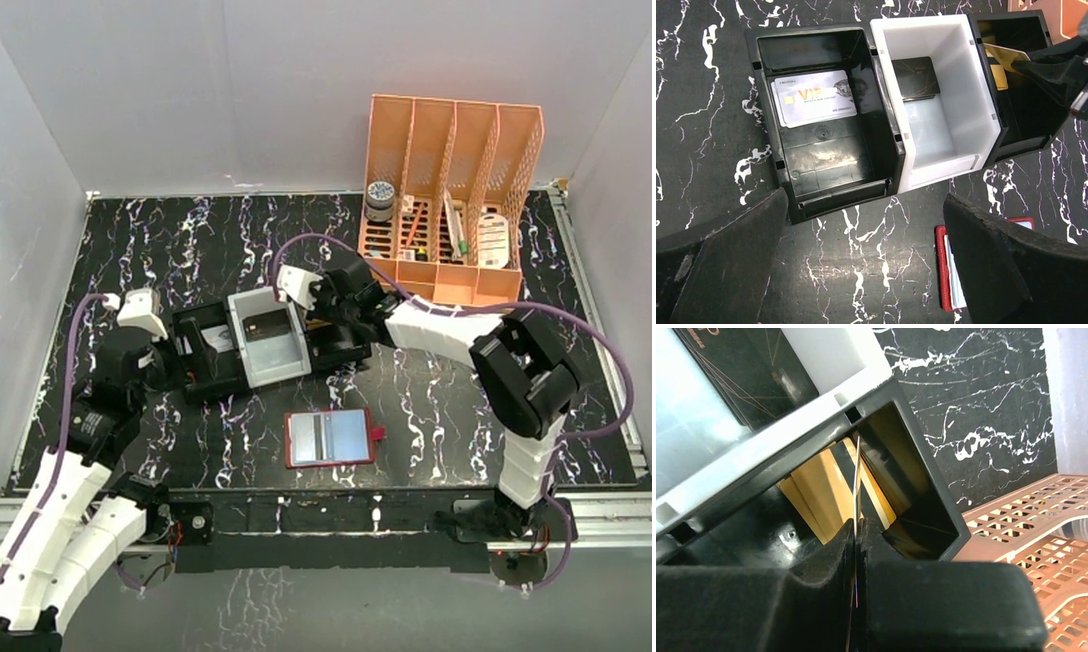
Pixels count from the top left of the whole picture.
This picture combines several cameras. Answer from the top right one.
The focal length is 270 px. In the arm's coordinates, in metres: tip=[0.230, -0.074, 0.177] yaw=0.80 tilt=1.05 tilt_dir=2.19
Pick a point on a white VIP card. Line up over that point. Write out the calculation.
White VIP card: at (818, 96)
Spot straight below the gripper: (829, 199)
Gap right in the image: about -0.012 m
Gap up in the image: about 0.121 m
Image right, in the arm's axes = (cos(yaw), sin(yaw)) = (cos(0.80), sin(0.80)) = (0.697, 0.717)
Image up, in the arm's axes = (-sin(yaw), cos(yaw)) = (-0.717, 0.697)
Move = gap right * image right + gap up * image up = -0.012 * (0.697, 0.717) + 0.121 * (-0.717, 0.697) = (-0.095, 0.076) m
New position = tip + move = (0.230, -0.074) + (-0.095, 0.076) = (0.135, 0.002) m
Length of the move = sqrt((-0.095)^2 + 0.076^2) = 0.122 m
Lined up to begin with (within 0.02 m)? 0.122 >= 0.02, so no
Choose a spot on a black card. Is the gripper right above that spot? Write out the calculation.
Black card: at (918, 76)
Spot straight below the gripper: (829, 199)
Gap right in the image: about 0.120 m
Gap up in the image: about 0.165 m
Image right, in the arm's axes = (cos(yaw), sin(yaw)) = (cos(0.80), sin(0.80)) = (0.697, 0.717)
Image up, in the arm's axes = (-sin(yaw), cos(yaw)) = (-0.717, 0.697)
Move = gap right * image right + gap up * image up = 0.120 * (0.697, 0.717) + 0.165 * (-0.717, 0.697) = (-0.035, 0.201) m
New position = tip + move = (0.230, -0.074) + (-0.035, 0.201) = (0.195, 0.127) m
Length of the move = sqrt((-0.035)^2 + 0.201^2) = 0.204 m
Lined up (within 0.02 m)? 0.204 >= 0.02, so no
